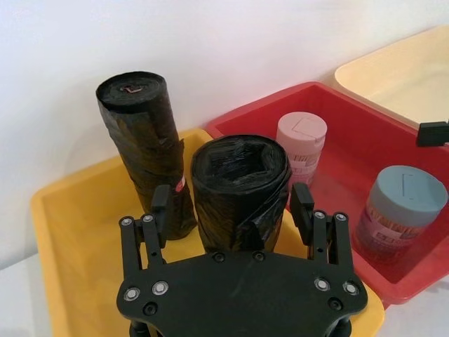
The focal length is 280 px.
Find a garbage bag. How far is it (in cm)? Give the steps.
Pixel: (242, 168)
Edge pixels: (194, 194), (288, 193)
Size in pixels = sqrt((288 - 194)**2 + (194 - 193)**2) = 94 px
Actual size ~ 4.4 cm
Depth = focal length * actual size / size in pixels = 280 * 4.4 / 94 = 13.1 cm
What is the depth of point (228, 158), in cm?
13.7
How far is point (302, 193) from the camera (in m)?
0.15
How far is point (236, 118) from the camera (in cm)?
32.7
